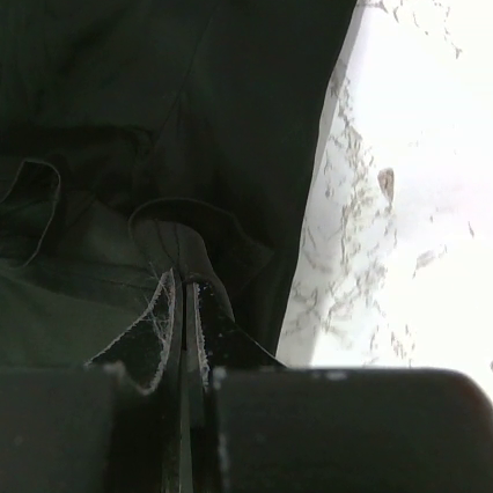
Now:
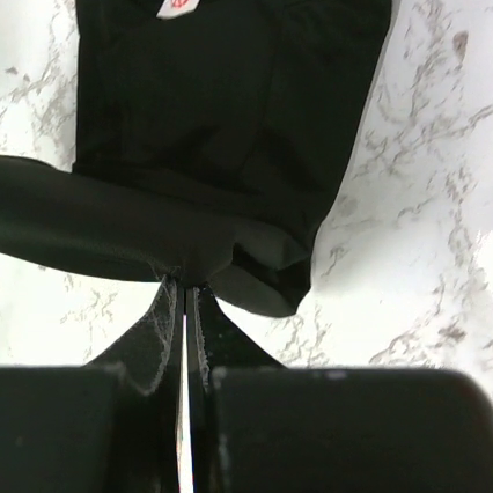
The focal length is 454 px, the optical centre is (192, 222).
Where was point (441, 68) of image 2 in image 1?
[369, 209]
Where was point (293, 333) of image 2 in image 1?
out of view
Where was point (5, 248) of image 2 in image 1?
moved
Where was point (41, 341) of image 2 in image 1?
out of view
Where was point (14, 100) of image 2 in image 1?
out of view
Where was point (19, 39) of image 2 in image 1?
out of view
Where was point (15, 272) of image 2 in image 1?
out of view
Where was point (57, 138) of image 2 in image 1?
out of view
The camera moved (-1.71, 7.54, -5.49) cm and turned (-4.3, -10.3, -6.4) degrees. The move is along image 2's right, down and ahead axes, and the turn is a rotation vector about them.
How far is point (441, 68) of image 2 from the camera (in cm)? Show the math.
Match in image 1: (369, 209)
Lens distortion: small
With the camera's turn undone = (369, 209) rotated by (4.3, 10.3, 6.4) degrees = (474, 199)
Disparity in y = 199 - 68 = 131 px
Pixels from centre = 199 - 222 = -23 px
Depth = (focal length * move down - pixels from centre * move ahead) / disparity = (454 * 7.54 - (-23) * (-5.49)) / 131 = (3423.16 - 126.27) / 131 = 3296.89 / 131 = 25.2 cm
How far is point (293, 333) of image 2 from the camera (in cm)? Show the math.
Match in image 1: out of view, so can't triangulate
Depth by eye ≈ 31.2 cm
